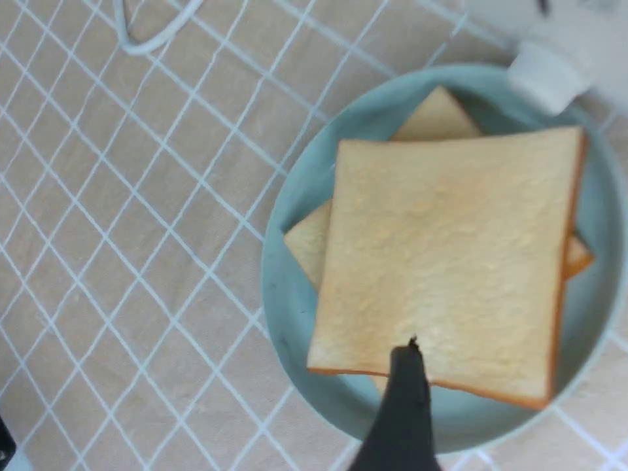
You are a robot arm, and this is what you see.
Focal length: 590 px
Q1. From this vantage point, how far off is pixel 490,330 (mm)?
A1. 239 millimeters

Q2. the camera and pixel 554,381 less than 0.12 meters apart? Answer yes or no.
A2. No

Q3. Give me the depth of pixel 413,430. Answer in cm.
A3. 8.5 centimeters

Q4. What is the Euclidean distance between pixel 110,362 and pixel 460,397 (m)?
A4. 0.253 meters

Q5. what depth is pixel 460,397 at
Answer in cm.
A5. 27.8 centimeters

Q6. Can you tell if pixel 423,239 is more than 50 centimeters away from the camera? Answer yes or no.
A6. No

